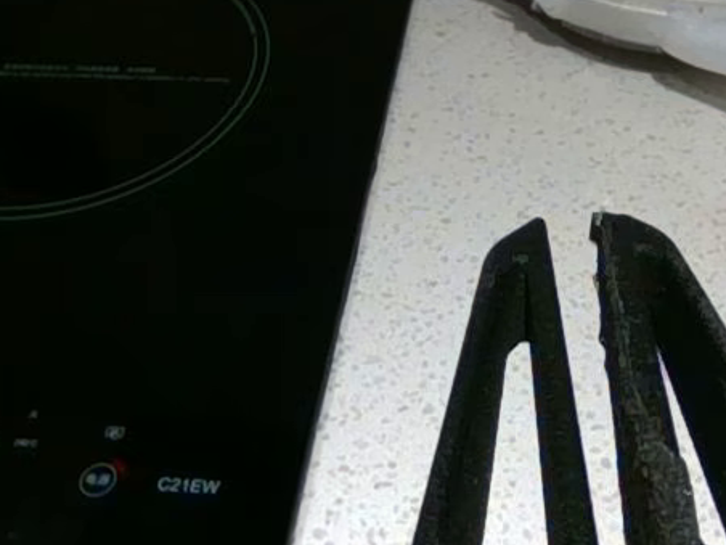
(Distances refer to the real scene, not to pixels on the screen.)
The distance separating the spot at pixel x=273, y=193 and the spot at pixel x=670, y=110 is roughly 176 mm.
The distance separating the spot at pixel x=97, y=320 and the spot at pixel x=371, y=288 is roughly 104 mm.
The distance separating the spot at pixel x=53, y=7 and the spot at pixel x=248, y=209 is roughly 184 mm.
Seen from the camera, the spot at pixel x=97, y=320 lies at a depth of 408 mm.
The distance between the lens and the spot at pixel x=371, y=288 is 404 mm.
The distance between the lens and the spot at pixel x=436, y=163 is 443 mm.
